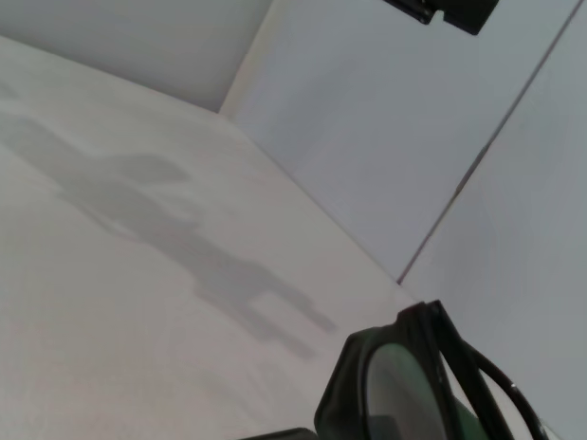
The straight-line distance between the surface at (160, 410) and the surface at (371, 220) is 0.413 metres.
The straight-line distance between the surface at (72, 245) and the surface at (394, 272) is 0.358 metres.
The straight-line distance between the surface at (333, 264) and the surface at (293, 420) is 0.263 metres.
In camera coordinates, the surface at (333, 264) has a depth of 0.580 metres.
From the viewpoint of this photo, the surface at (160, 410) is 0.285 metres away.
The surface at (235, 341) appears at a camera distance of 0.371 metres.
